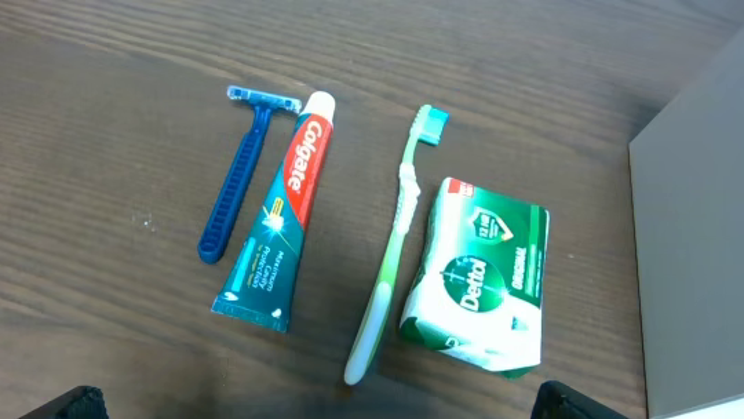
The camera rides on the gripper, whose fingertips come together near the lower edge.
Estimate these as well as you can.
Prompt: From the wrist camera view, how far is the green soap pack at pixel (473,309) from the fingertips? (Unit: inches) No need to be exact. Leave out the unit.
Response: 5

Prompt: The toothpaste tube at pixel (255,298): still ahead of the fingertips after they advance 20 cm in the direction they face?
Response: no

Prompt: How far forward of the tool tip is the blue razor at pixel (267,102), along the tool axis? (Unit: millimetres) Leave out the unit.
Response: 212

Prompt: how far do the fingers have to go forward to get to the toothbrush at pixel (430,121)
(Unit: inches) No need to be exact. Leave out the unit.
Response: 8

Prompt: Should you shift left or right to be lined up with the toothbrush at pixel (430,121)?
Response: right

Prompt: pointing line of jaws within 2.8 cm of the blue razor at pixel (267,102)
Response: no

